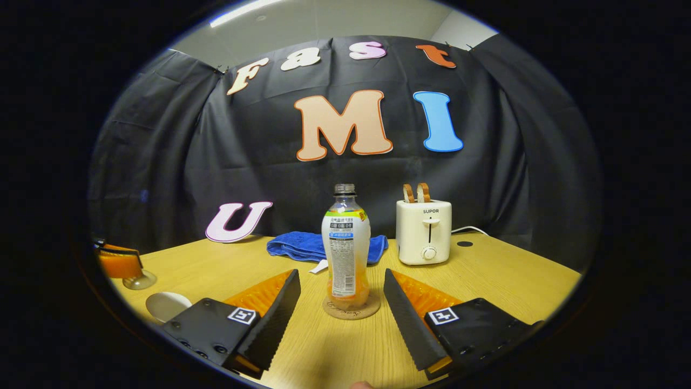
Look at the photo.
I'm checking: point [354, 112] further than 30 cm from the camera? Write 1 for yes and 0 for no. 1
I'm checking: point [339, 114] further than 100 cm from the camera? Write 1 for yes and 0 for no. 0
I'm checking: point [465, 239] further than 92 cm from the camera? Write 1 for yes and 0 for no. 0
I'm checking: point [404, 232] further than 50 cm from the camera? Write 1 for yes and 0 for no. 0
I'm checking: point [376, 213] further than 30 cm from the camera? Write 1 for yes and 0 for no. 1
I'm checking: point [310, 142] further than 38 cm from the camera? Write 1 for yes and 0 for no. 1
